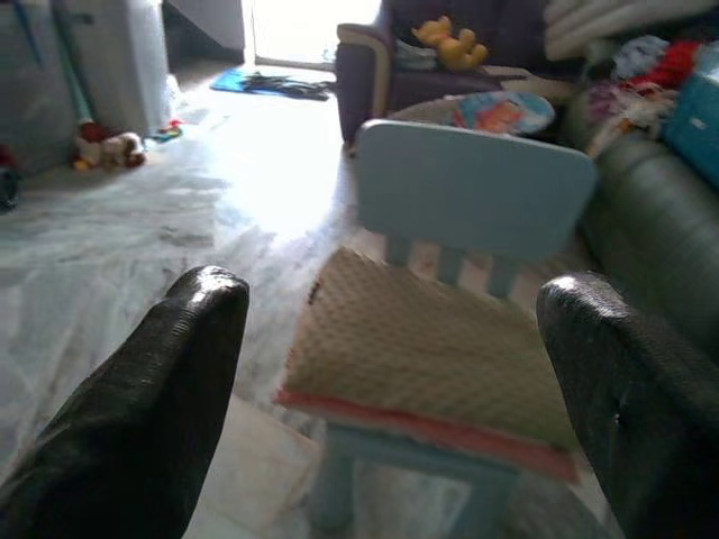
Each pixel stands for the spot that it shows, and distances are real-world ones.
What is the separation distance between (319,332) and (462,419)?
0.224 m

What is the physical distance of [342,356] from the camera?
624 mm

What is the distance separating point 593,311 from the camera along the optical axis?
84 millimetres

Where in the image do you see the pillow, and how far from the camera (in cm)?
(427, 349), 64.4 cm

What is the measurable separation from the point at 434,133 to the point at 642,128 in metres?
0.997

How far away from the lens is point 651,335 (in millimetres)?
73

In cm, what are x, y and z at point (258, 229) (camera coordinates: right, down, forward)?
(-35.8, -13.7, 154.3)

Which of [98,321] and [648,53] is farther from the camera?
[648,53]

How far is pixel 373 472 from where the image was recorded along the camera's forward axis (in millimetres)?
931

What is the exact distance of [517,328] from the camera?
2.327 ft

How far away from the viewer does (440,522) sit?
87.1cm

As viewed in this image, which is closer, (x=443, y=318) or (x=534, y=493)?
(x=443, y=318)

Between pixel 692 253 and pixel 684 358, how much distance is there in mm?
1116

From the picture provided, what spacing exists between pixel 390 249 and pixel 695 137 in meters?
0.902

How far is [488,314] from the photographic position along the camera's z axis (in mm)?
721

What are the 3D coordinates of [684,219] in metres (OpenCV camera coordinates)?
(0.720, -0.115, 1.030)

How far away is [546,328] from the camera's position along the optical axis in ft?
0.333

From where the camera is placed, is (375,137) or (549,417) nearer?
(549,417)
